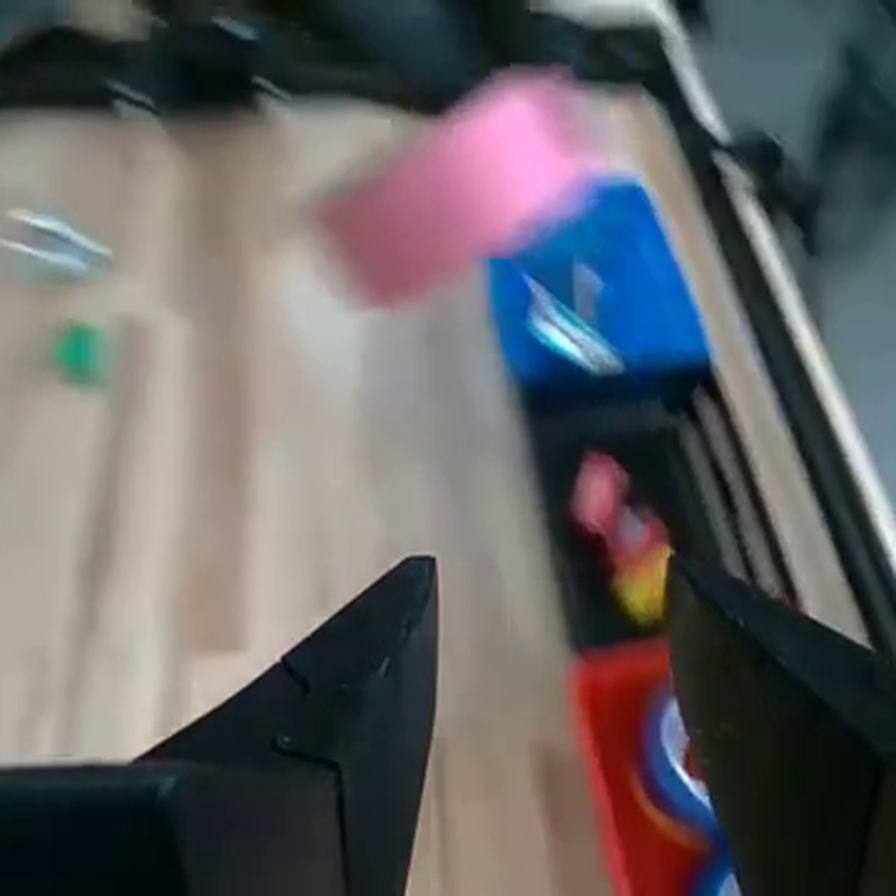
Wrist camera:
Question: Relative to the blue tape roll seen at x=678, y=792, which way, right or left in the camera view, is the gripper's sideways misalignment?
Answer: left

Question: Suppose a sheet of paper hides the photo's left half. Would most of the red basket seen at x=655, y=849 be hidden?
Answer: no

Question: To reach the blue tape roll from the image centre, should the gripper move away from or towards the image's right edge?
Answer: towards

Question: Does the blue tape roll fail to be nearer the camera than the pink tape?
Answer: yes

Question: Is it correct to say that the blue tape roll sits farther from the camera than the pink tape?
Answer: yes

